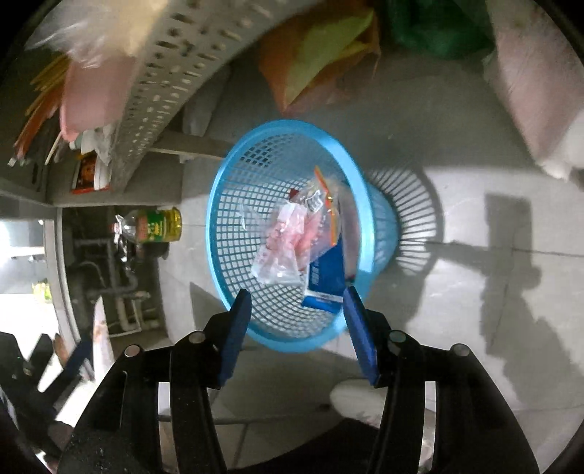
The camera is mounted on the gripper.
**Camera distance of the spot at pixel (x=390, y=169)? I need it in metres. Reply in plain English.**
The spot at pixel (x=390, y=169) sits 0.314 m from the camera.

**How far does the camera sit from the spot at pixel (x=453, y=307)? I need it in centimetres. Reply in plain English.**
Along the camera's viewing axis, the spot at pixel (x=453, y=307) is 26.1 cm out.

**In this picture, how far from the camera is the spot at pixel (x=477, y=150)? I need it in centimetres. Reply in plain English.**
The z-distance from the camera to the spot at pixel (x=477, y=150) is 21.9 cm.

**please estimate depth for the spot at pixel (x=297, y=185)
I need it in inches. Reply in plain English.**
The distance from the camera to the spot at pixel (x=297, y=185) is 13.2 in.

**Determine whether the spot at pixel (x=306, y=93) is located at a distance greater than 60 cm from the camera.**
No.

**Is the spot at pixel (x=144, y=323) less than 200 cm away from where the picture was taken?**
Yes.

